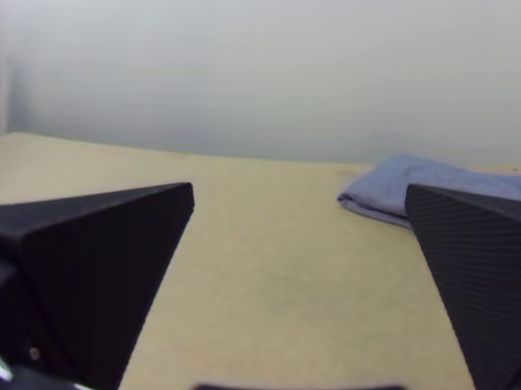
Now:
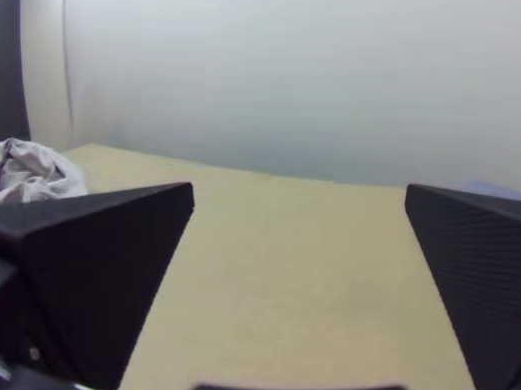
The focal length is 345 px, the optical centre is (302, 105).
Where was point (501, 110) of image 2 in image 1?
[423, 84]
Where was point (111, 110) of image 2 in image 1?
[35, 92]
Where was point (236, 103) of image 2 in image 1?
[156, 79]
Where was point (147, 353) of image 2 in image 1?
hidden
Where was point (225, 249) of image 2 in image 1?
hidden
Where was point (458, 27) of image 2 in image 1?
[379, 1]
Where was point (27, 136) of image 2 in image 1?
out of view
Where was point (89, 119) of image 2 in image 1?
[15, 102]
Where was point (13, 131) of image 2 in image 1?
out of view
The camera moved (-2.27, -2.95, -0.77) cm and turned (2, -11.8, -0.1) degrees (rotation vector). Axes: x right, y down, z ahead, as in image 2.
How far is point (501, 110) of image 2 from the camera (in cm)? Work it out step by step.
Match in image 1: (423, 84)
Lens distortion: too large to triangulate
Estimated depth ~ 58.4 cm
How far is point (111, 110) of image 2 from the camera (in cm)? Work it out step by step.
Match in image 1: (35, 92)
Lens distortion: too large to triangulate
Estimated depth ~ 101.4 cm
